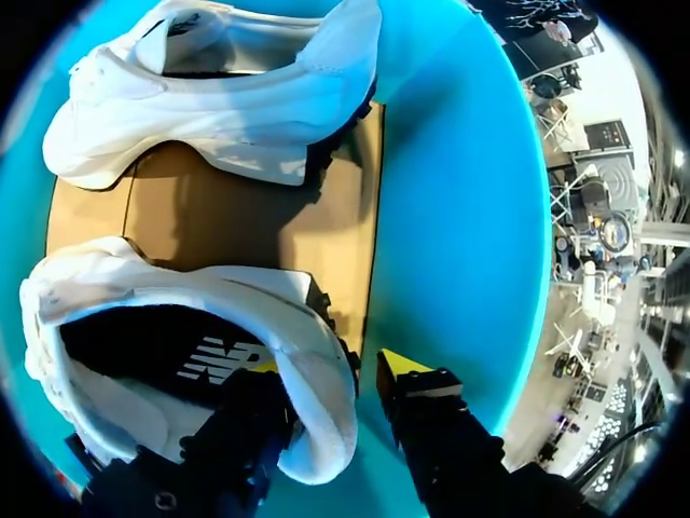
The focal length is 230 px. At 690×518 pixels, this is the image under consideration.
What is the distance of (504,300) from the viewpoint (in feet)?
0.236

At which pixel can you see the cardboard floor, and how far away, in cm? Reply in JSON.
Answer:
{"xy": [216, 215], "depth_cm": 14.3}

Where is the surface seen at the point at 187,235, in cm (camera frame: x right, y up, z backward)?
(-11.4, 2.1, -13.7)

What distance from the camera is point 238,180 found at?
0.147 metres

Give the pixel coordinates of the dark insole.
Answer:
[129, 346]

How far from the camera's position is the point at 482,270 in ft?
0.277

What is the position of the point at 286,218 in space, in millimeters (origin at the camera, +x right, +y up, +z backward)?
(-41, 33, -160)

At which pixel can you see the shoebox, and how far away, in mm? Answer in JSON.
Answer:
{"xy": [352, 221], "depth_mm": 176}

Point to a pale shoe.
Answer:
(302, 335)

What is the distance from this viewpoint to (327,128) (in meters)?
0.106

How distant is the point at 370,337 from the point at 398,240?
0.080 meters

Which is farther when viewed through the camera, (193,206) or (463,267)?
(193,206)

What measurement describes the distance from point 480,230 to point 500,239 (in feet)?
0.040

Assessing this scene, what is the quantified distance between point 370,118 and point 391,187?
76mm

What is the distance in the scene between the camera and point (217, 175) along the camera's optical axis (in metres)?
0.141

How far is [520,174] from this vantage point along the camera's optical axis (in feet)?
0.212

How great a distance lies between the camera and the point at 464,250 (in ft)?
0.314

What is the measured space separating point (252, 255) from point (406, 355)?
4.86 inches

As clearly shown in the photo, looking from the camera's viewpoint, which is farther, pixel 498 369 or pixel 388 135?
pixel 388 135

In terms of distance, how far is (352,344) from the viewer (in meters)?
0.180

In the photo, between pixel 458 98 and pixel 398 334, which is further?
pixel 398 334
